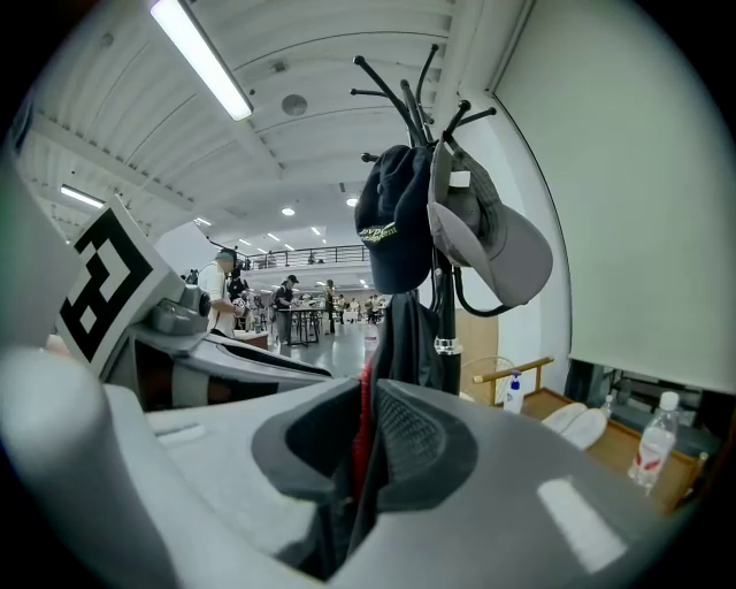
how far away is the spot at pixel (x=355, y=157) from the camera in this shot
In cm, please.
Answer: 186.9 cm
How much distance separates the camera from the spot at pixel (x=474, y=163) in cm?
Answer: 22.8 cm
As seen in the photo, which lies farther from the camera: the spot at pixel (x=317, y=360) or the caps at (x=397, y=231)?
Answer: The spot at pixel (x=317, y=360)
